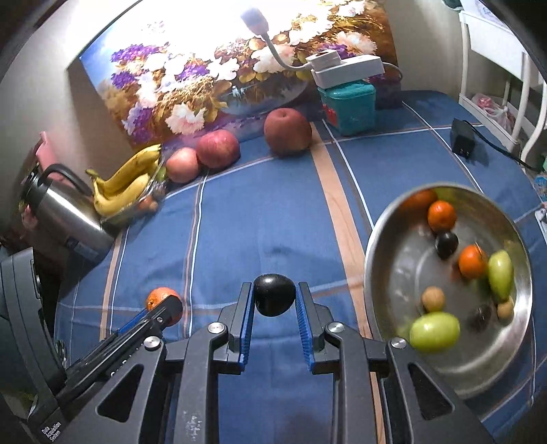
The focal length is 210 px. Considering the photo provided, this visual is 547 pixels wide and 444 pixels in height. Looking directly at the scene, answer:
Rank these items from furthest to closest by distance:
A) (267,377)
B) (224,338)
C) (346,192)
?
(346,192) > (267,377) > (224,338)

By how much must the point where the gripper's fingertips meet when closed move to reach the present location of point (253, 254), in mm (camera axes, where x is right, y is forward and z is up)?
(-24, 124, 12)

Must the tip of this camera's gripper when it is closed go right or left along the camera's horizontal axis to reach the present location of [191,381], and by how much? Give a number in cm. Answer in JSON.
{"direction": "left", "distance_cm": 2.6}

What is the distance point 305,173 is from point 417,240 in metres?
0.179

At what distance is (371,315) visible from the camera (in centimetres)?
15.1

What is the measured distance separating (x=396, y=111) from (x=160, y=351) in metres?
0.484

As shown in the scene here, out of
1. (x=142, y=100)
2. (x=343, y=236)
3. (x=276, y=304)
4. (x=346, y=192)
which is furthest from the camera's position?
(x=142, y=100)

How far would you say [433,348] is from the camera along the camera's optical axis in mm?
118

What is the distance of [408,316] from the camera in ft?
0.537

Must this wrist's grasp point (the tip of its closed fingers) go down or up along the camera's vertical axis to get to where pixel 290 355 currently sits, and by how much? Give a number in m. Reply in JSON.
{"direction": "down", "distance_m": 0.083}

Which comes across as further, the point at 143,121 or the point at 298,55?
the point at 143,121

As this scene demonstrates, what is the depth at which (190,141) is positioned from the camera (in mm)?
380

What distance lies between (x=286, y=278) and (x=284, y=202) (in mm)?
170

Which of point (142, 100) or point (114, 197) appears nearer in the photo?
point (142, 100)

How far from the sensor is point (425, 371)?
1.82 inches

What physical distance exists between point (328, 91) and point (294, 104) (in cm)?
9.0

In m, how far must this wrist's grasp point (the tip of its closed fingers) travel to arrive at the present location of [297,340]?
0.094

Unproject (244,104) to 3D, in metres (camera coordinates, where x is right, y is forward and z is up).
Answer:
(-0.052, 0.333, 0.242)

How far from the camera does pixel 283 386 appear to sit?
0.550ft

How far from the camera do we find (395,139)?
0.276 metres

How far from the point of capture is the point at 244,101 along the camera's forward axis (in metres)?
0.329

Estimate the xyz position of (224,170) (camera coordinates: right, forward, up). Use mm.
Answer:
(-86, 357, 114)

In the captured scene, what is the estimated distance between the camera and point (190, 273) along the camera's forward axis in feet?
0.884

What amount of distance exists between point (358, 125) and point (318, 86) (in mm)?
95

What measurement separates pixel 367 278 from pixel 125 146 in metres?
0.523

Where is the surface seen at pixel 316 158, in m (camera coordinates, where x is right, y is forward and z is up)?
(0.066, 0.300, 0.116)

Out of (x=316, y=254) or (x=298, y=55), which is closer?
(x=316, y=254)
